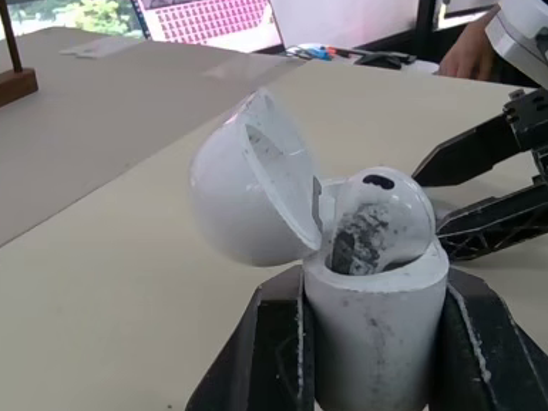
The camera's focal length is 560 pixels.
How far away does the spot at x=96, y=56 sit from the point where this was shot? around 63.3 cm
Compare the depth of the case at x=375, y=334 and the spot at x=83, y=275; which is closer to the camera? the case at x=375, y=334
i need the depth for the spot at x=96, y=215 around 32.2 cm
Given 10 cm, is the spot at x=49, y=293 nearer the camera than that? no
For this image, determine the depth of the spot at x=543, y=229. around 25.9 cm
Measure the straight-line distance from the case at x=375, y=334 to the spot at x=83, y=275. around 22.4 cm
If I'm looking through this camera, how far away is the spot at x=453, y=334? around 7.0 cm
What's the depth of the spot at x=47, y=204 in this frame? around 33.4 cm
